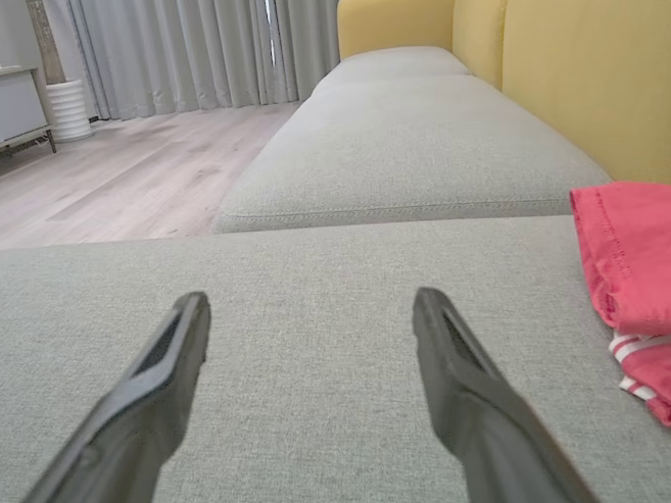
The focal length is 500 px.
### how far away is pixel [121, 0] from the camera in this shot
Measure in centimeters. Reply in plain English.
Approximately 354.3 cm.

### distance camera pixel [150, 33]
Measure in centimeters. Reply in plain English.
That's 361.8 cm.

### In terms of distance to the camera, which is greater: pixel [96, 6] or pixel [471, 365]? Reply in plain English.
It would be pixel [96, 6].

